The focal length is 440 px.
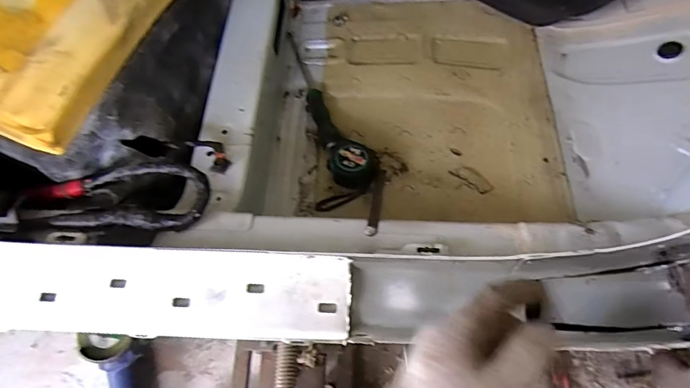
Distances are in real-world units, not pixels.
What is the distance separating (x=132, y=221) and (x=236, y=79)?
0.268 meters

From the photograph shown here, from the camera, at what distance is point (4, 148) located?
1.607ft

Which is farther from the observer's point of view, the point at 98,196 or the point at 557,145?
the point at 557,145

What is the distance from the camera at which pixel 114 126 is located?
52.1 centimetres

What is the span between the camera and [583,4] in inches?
27.28

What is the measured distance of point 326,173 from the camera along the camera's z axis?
665 mm

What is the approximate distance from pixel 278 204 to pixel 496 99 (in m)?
0.373

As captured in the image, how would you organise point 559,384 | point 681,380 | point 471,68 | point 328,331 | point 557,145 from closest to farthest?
point 681,380 → point 328,331 → point 557,145 → point 471,68 → point 559,384

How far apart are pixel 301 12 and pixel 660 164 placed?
0.631m

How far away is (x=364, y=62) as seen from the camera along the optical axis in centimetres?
75.0

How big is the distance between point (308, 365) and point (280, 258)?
0.230m

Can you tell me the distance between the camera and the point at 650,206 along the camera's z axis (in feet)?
1.849

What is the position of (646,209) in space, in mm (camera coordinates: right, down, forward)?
(386, 20, 563)

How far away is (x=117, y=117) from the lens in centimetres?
52.3

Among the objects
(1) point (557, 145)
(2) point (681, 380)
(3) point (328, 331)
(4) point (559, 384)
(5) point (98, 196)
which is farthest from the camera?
(4) point (559, 384)

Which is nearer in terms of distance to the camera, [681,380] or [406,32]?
[681,380]

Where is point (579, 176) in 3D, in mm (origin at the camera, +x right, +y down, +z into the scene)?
(331, -24, 619)

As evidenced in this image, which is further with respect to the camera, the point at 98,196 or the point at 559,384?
the point at 559,384

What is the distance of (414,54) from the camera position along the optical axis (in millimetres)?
753

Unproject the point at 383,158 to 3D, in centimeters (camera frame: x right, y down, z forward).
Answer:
(5.9, -5.4, 67.8)

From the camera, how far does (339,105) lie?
2.353ft

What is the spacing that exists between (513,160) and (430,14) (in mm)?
327

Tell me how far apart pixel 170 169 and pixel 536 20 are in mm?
629
